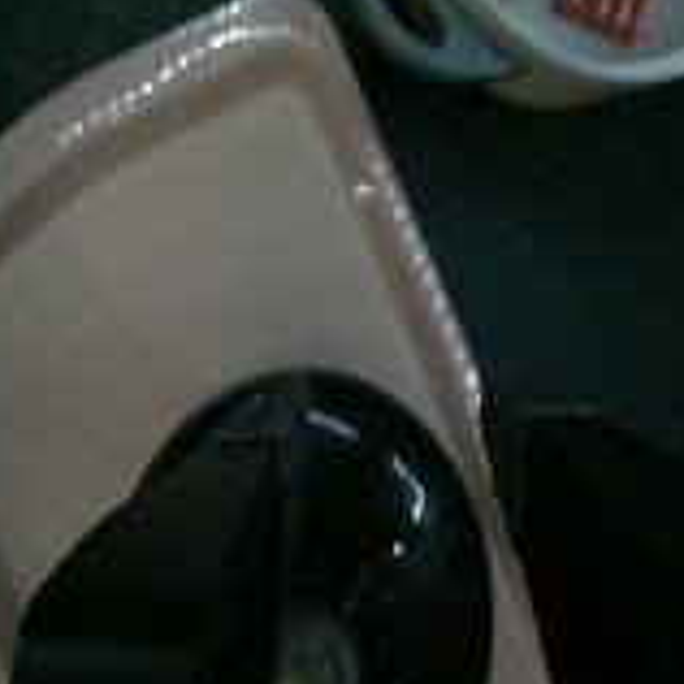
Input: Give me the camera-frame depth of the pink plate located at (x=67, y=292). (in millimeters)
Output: 178 millimeters
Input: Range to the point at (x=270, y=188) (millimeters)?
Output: 182 millimeters
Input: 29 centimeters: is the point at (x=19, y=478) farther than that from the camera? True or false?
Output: false
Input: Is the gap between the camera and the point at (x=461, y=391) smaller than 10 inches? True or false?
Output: true
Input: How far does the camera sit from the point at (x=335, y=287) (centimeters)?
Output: 18.5 centimeters
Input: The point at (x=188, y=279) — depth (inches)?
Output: 7.1 inches
